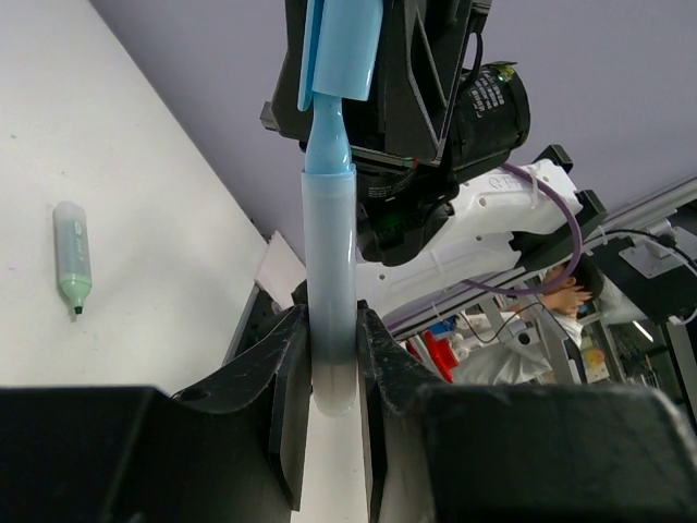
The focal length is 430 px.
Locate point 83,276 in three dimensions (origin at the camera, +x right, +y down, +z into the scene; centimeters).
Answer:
(-20.9, 0.7, 32.9)

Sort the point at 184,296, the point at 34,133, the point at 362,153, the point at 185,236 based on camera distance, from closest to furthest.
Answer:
1. the point at 362,153
2. the point at 34,133
3. the point at 184,296
4. the point at 185,236

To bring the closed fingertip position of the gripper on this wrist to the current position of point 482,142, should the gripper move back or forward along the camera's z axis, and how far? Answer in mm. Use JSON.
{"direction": "forward", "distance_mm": 110}

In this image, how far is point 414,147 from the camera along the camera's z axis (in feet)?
0.51

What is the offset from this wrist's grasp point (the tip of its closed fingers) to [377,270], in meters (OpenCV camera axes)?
(0.034, -0.013, 0.325)

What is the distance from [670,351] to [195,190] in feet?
13.77

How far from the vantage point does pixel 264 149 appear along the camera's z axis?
0.72 meters

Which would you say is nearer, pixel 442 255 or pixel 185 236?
pixel 442 255

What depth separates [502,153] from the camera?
0.28 m

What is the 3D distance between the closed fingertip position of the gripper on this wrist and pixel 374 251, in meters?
0.17

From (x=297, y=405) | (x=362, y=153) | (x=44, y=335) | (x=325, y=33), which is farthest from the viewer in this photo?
(x=44, y=335)

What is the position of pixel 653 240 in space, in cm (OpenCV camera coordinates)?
(54.3, -4.9, 75.7)

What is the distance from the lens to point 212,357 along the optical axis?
45.3cm

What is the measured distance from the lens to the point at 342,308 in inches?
4.82

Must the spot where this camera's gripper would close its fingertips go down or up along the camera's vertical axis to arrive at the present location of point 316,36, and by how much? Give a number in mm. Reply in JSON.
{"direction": "up", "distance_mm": 71}

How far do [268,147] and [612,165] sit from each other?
590 millimetres

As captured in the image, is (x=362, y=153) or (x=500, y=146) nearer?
(x=362, y=153)

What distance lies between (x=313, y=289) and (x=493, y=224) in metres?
0.31

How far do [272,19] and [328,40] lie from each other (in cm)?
63.3

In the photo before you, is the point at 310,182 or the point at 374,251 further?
the point at 374,251

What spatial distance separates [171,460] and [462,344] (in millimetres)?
1573

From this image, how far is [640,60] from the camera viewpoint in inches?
25.53

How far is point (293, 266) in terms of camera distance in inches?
30.58

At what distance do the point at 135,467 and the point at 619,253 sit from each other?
0.95 m

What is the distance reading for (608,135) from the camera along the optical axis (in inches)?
27.65

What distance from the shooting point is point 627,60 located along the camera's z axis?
0.65 meters

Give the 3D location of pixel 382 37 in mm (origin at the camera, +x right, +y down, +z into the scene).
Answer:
(8, -58, 108)
